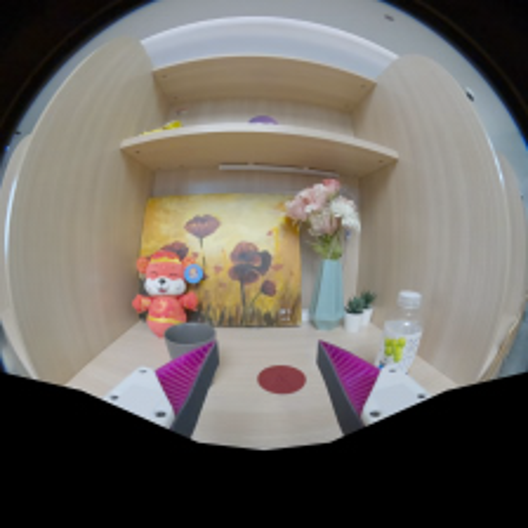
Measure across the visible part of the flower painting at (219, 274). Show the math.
Real span: about 38.9 cm
Edge pixels: (219, 194), (219, 324)
Span in the image = 324 - 194 = 130 px
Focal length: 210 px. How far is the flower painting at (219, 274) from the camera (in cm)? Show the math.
Distance from the camera = focal length * real span / span in the image = 210 * 38.9 / 130 = 62.8 cm
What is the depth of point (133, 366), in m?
0.316
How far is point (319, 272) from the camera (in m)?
0.570
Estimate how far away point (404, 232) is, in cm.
44.1
